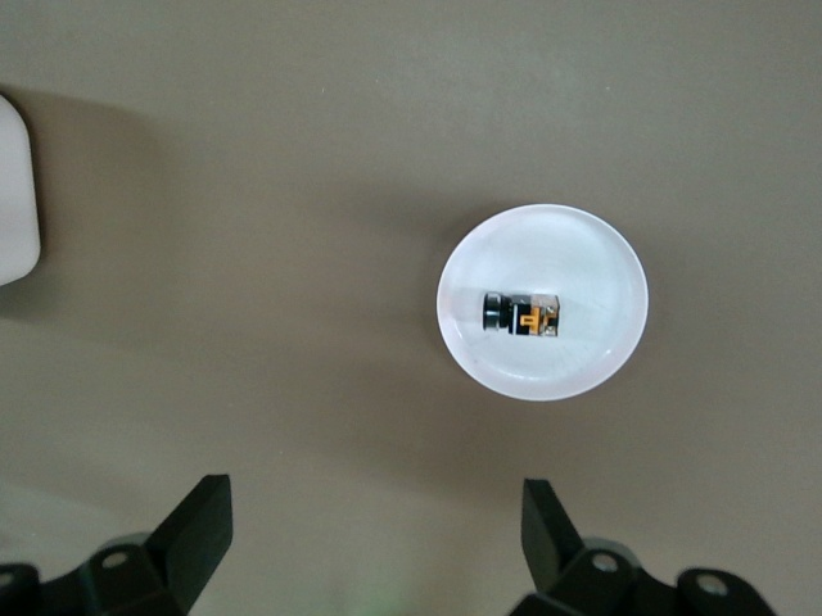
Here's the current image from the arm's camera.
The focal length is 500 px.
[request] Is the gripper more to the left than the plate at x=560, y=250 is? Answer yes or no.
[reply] Yes
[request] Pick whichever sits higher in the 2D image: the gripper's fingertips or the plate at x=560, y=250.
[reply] The plate at x=560, y=250
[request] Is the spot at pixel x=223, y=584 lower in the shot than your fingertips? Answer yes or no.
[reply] Yes
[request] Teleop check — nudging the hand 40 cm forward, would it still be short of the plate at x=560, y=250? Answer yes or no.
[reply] No
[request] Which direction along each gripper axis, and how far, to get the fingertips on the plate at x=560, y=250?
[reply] Right: 14.3 cm; up: 8.0 cm; forward: 28.4 cm
